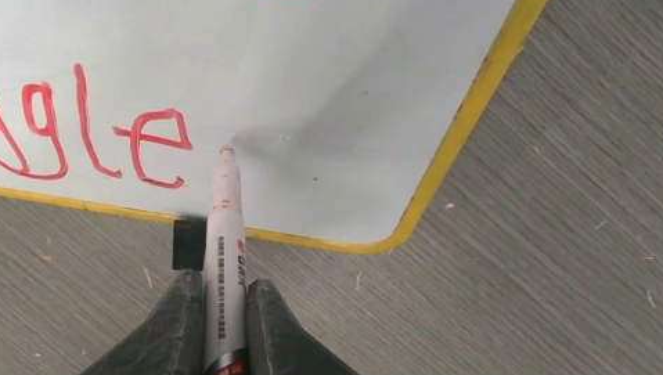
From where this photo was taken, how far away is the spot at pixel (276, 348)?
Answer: 9.5 cm.
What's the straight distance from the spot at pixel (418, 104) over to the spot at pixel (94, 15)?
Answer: 8.7 cm.
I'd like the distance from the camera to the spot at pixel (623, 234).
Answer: 27.1 cm.
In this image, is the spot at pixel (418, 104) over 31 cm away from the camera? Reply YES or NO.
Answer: NO.
